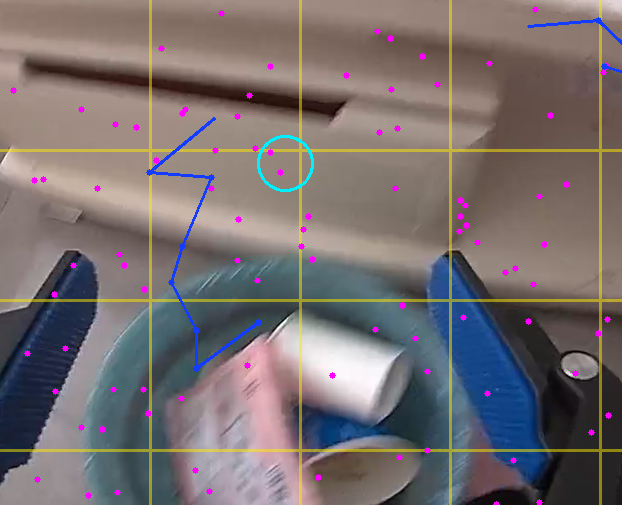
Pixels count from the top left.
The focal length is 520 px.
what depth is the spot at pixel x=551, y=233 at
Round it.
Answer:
54 centimeters
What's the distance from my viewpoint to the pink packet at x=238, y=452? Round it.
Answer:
31 centimeters
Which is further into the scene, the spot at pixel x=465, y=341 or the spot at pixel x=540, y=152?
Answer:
the spot at pixel x=540, y=152
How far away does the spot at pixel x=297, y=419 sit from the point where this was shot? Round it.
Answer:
37 centimeters
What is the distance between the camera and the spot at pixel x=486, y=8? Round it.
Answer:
25 centimeters
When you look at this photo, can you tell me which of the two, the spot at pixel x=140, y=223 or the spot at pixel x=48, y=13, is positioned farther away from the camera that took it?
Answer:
the spot at pixel x=140, y=223
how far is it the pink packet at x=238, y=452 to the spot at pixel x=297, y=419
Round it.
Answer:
7 centimeters
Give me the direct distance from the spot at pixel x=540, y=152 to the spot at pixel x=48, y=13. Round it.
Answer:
57 centimeters
